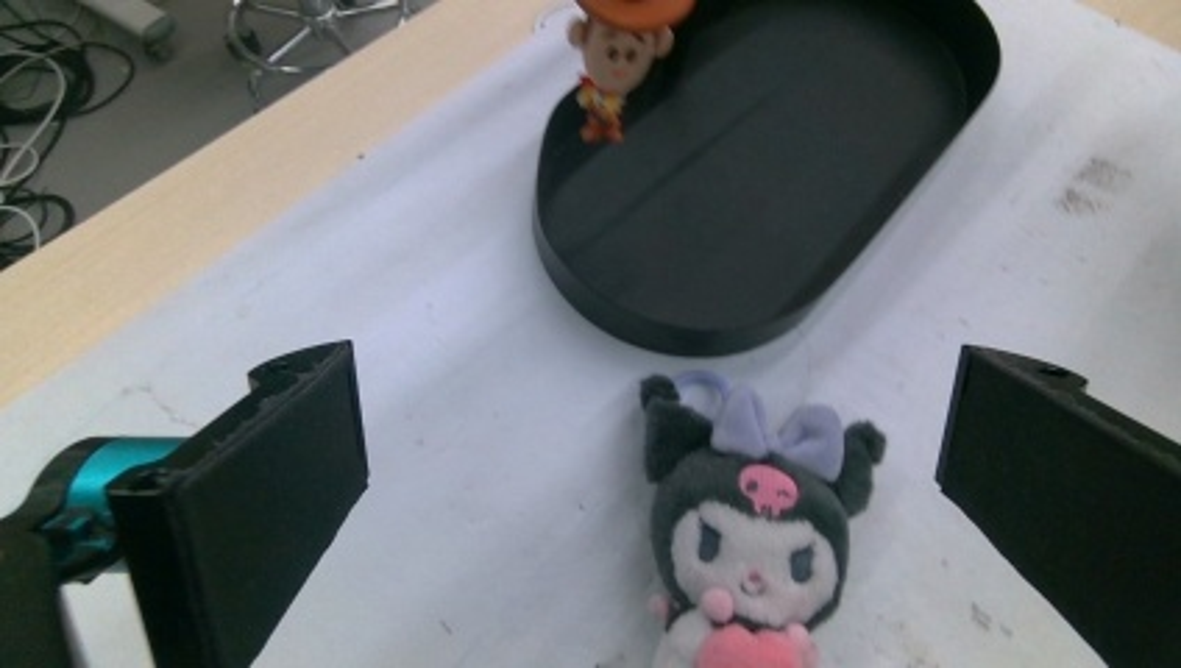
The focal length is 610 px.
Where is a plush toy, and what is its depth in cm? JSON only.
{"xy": [764, 491], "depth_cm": 19.6}
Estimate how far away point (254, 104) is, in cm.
107.1
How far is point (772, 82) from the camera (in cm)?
34.3
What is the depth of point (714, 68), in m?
0.346
